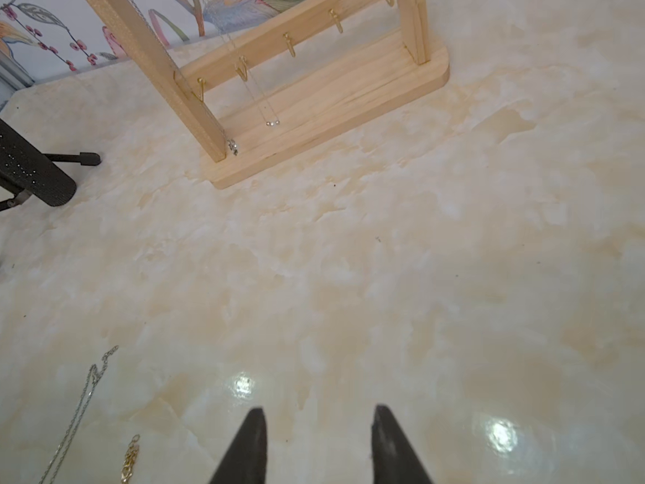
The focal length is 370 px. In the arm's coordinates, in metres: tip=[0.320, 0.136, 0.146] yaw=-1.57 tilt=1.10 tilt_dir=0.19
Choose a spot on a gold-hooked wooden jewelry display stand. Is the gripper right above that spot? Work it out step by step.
Gold-hooked wooden jewelry display stand: pixel (333, 104)
Going straight down, the gripper lands at: (406, 466)
Offset right in the picture ~ -0.032 m
Offset up in the picture ~ 0.267 m
Picture right, in the arm's axes = (cos(yaw), sin(yaw)) = (cos(-1.57), sin(-1.57)) = (0.001, -1.000)
Picture up, in the arm's axes = (-sin(yaw), cos(yaw)) = (1.000, 0.001)
Move = offset right * picture right + offset up * picture up = -0.032 * (0.001, -1.000) + 0.267 * (1.000, 0.001) = (0.267, 0.032) m
New position = tip + move = (0.320, 0.136) + (0.267, 0.032) = (0.587, 0.168) m
Length of the move = sqrt(0.267**2 + 0.032**2) = 0.269 m
Lined up (within 0.02 m)? 0.269 >= 0.02, so no
